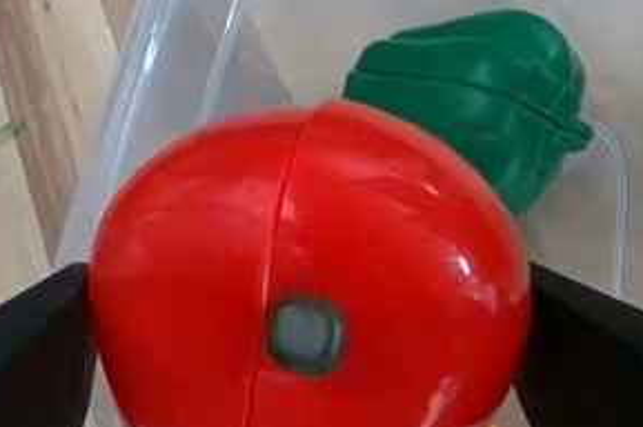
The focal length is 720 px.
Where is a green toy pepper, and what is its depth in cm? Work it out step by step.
Location: (470, 96)
Edges: (406, 31), (578, 150)
Apparent size = sqrt((578 - 406)**2 + (150 - 31)**2) = 209 px
Actual size ~ 4.8 cm
Depth = focal length * actual size / apparent size = 720 * 4.8 / 209 = 16.5 cm
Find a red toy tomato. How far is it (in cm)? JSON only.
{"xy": [305, 332], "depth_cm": 8.0}
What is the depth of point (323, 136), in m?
0.089
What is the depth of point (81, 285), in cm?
9.6
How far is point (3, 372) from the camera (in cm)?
7.2
